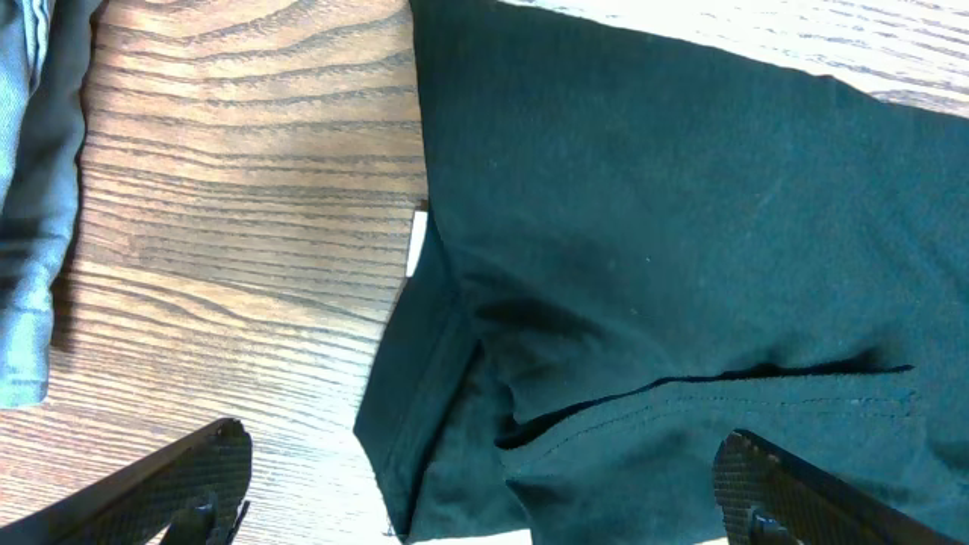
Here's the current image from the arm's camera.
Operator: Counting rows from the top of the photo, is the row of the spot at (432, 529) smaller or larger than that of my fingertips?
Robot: larger
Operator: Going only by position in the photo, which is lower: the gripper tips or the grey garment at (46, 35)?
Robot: the gripper tips
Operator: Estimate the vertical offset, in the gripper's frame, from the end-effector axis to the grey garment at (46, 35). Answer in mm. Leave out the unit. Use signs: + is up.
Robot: 72
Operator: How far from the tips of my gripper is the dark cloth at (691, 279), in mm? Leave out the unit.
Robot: 112
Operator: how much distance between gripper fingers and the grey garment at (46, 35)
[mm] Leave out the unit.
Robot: 162
